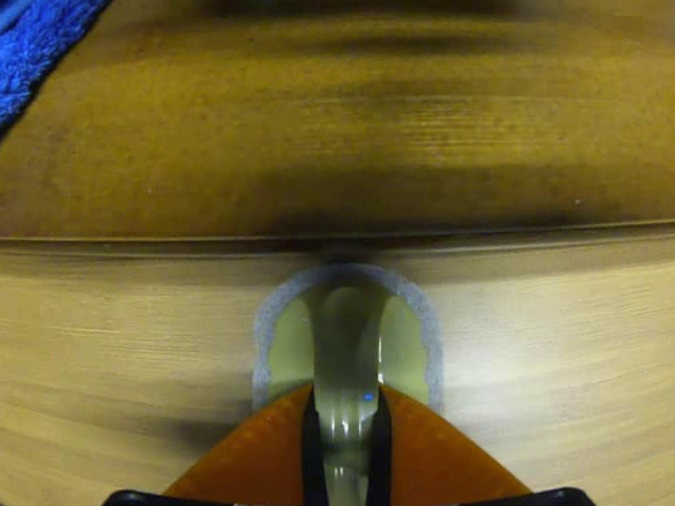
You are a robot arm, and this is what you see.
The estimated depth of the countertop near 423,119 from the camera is 0.081 metres.
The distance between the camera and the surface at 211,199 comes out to 0.078 metres.
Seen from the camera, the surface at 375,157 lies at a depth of 0.079 metres.
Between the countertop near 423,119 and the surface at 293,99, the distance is 0.026 metres.
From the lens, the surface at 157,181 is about 0.080 metres away.
